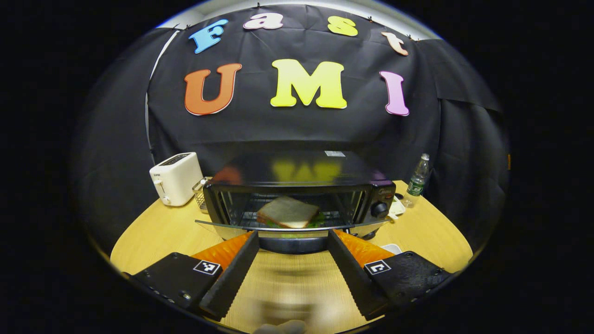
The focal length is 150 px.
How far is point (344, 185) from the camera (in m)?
0.207
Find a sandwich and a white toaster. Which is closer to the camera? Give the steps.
Sandwich: pixel (288, 212), depth ≈ 30.8 cm
White toaster: pixel (175, 178), depth ≈ 34.7 cm
Compare the depths: 30.8 < 34.7
Closer to the camera: sandwich
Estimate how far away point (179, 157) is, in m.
0.438
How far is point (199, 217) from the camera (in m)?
0.351
